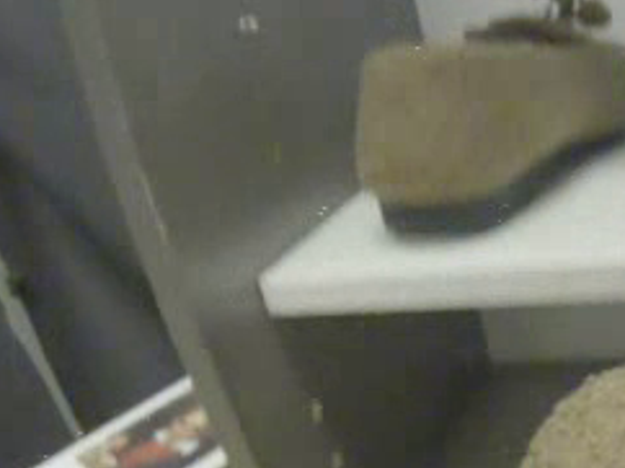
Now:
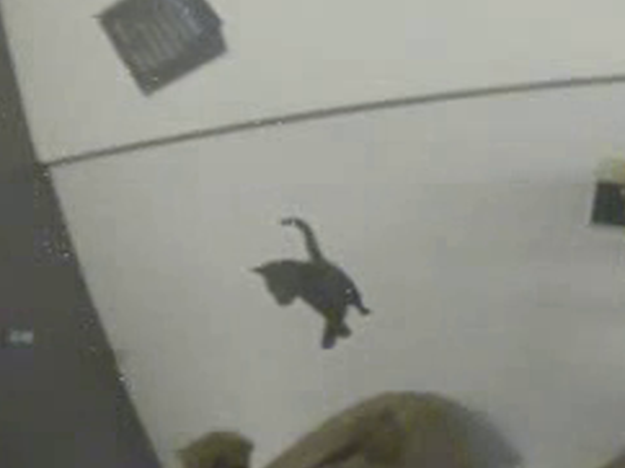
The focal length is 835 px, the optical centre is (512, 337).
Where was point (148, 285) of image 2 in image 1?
out of view
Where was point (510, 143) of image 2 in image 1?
out of view
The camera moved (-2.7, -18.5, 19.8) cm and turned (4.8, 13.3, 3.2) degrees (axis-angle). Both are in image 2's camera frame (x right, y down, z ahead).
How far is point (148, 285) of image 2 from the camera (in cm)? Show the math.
Match in image 1: out of view, so can't triangulate
Estimated depth ~ 28.8 cm
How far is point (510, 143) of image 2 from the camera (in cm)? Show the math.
Match in image 1: out of view, so can't triangulate
Estimated depth ~ 26.2 cm
